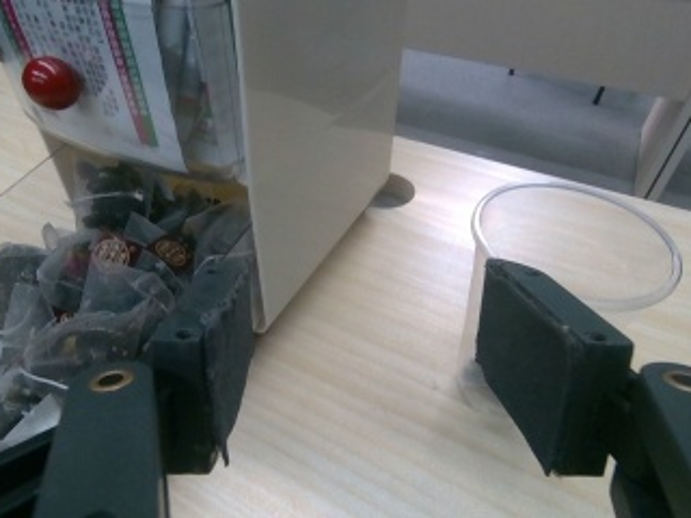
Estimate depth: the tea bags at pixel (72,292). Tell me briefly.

Somewhere near 19.9 cm.

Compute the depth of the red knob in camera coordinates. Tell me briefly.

About 14.9 cm.

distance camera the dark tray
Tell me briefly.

No dark tray in view, so I can't say.

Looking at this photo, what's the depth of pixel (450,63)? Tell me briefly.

I'd estimate 226.5 cm.

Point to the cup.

(573,221)

